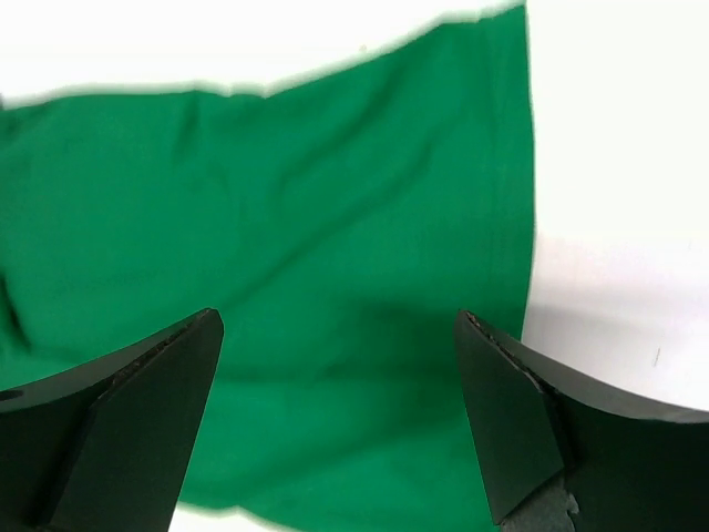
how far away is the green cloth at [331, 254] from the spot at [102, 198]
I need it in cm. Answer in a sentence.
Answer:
The spot at [102, 198] and the green cloth at [331, 254] sit about 17.6 cm from each other.
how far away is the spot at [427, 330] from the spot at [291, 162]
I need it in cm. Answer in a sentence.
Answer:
The spot at [291, 162] and the spot at [427, 330] sit about 12.3 cm from each other.
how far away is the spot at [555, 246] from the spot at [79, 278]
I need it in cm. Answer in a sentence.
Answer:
The spot at [79, 278] and the spot at [555, 246] sit about 32.7 cm from each other.
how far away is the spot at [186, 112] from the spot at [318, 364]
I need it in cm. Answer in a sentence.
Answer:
The spot at [318, 364] and the spot at [186, 112] sit about 17.5 cm from each other.
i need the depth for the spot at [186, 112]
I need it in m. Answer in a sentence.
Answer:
Seen from the camera, the spot at [186, 112] lies at a depth of 0.266 m.
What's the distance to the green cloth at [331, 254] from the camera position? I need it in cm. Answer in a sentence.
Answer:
Relative to the camera, the green cloth at [331, 254] sits at a depth of 25.3 cm.
